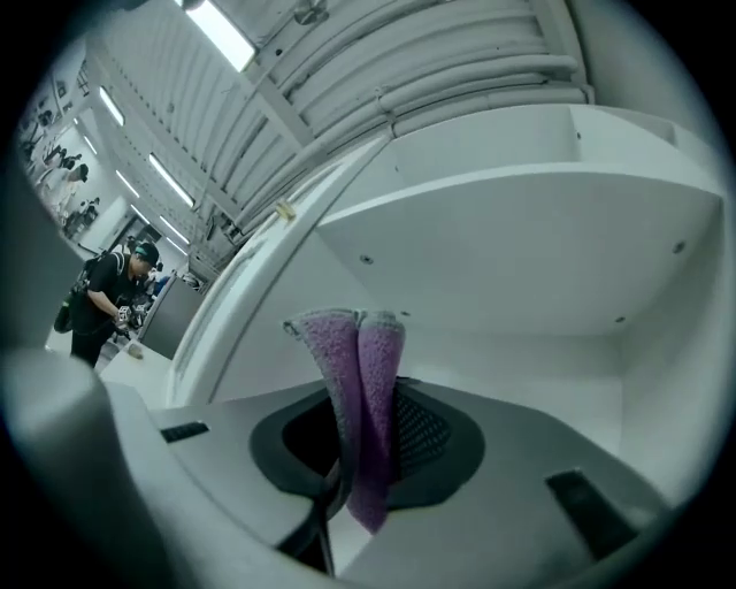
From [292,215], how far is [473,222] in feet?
0.589

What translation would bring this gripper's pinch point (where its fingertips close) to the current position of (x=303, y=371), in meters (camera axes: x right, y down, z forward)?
(-0.058, 0.026, 0.053)

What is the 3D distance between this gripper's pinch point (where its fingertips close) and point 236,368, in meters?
0.095

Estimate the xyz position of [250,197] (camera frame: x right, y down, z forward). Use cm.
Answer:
(-165.4, -132.9, 197.7)

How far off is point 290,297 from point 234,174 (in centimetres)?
275.8

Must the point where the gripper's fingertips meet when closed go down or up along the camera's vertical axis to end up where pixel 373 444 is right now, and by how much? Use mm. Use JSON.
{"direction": "down", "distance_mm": 35}

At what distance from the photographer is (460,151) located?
0.912 feet

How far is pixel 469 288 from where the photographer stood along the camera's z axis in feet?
0.577

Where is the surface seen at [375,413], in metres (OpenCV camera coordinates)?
(0.004, 0.067, 0.084)

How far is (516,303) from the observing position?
0.165 metres

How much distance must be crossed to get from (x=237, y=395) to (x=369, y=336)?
0.122 m

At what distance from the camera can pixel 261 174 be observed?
5.267ft

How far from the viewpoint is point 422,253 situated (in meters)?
0.161

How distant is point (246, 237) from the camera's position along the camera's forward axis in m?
2.090

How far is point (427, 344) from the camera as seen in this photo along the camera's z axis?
0.280 m

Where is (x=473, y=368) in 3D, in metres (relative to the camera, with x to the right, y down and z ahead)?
(0.155, 0.113, 0.221)

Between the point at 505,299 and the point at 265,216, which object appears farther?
the point at 265,216

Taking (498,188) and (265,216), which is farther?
(265,216)

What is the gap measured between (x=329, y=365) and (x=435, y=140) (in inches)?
17.28

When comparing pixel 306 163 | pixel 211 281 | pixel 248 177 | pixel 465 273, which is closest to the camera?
pixel 465 273

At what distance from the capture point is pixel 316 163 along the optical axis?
3.610 ft

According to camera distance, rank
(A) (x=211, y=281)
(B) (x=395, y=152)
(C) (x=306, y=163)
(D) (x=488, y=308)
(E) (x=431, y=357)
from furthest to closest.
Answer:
(A) (x=211, y=281), (C) (x=306, y=163), (B) (x=395, y=152), (E) (x=431, y=357), (D) (x=488, y=308)

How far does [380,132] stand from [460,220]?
1.084 m

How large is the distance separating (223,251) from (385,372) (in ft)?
13.979

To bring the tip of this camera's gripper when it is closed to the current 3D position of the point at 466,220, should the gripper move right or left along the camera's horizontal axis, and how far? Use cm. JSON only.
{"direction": "right", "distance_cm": 8.2}

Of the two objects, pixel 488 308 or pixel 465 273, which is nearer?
pixel 465 273

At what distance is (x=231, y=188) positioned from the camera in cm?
189.8
